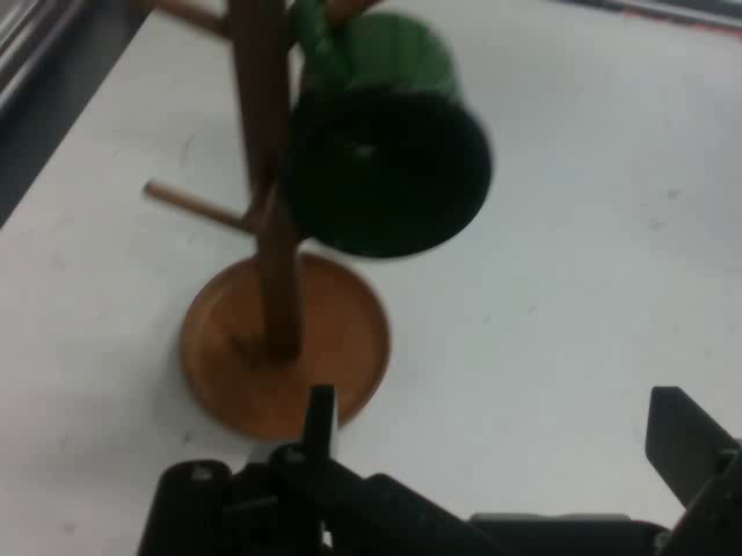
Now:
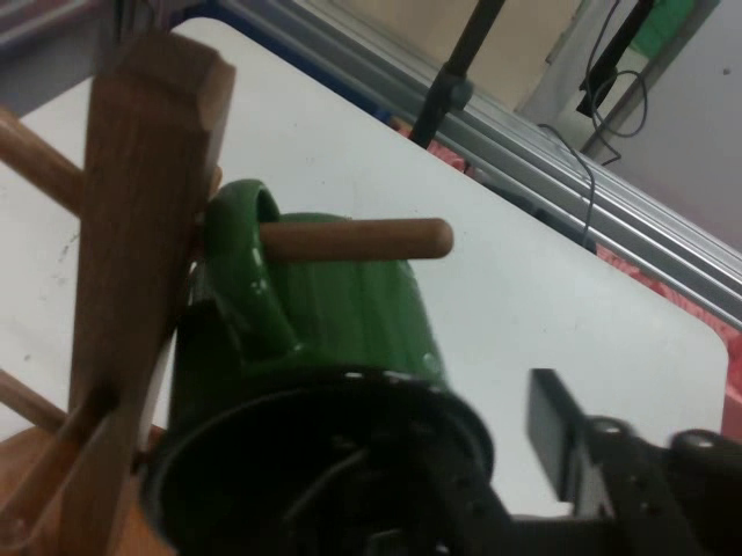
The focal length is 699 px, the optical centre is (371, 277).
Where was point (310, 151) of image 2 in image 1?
hidden
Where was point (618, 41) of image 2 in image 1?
out of view
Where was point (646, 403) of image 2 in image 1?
[677, 129]
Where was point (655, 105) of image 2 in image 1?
out of view
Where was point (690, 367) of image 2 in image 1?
[711, 88]
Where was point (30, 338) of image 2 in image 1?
[183, 235]
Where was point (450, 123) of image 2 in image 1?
out of view
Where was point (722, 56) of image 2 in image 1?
out of view
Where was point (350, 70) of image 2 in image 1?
out of view
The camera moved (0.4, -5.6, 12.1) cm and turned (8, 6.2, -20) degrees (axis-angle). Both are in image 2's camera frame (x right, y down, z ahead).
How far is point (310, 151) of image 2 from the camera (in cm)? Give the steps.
Same point in image 1: hidden, so can't triangulate
Depth by eye ≈ 63.4 cm
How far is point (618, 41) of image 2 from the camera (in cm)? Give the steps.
Same point in image 1: out of view, so can't triangulate
Depth by eye ≈ 116.0 cm
